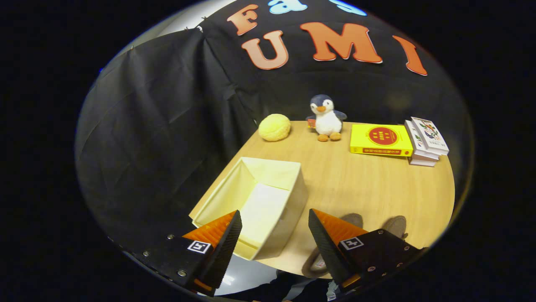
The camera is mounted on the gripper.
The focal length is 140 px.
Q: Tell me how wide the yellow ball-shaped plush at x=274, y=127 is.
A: roughly 16.1 cm
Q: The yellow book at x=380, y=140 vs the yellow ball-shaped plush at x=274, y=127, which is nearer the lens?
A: It looks like the yellow book is nearer.
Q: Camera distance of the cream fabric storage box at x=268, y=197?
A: Its depth is about 45.1 cm.
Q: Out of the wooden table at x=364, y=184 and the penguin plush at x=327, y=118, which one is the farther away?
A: The more distant is the penguin plush.
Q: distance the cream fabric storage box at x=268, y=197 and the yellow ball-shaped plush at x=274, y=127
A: Best guess: 37.0 cm.
